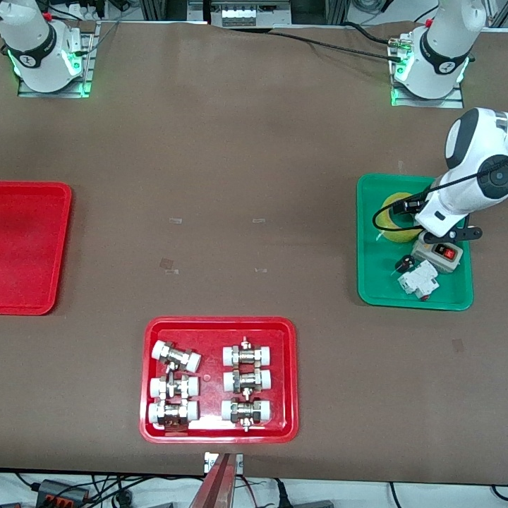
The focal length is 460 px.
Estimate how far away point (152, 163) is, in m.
1.20
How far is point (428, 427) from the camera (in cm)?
98.4
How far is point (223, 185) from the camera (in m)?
1.18
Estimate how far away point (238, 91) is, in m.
1.26
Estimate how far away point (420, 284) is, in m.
1.05
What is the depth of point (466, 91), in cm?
126.6
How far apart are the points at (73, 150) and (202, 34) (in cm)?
49.9
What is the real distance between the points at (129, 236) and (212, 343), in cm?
33.6
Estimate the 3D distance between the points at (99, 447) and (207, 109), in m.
0.87
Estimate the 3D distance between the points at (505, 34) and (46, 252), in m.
1.41
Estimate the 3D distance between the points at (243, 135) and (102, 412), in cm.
76.1
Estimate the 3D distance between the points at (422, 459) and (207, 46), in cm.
117.4
